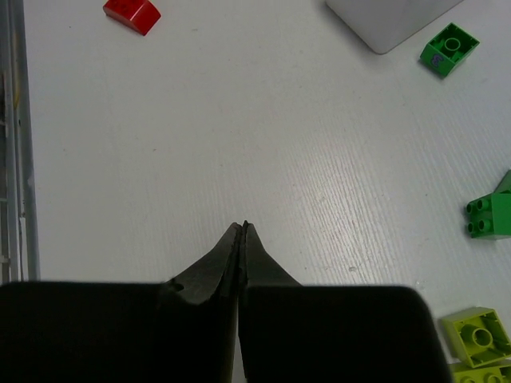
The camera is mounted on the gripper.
The gripper lines up with the lime green lego at pixel (x=474, y=330) by moving to the right.
Along the image's vertical axis, the green one-stud brick at pixel (x=453, y=44) is displaced from the lime green lego at pixel (x=474, y=330) in this direction: up.
Answer: to be horizontally centred in the photo, the green one-stud brick at pixel (x=453, y=44) moves left.
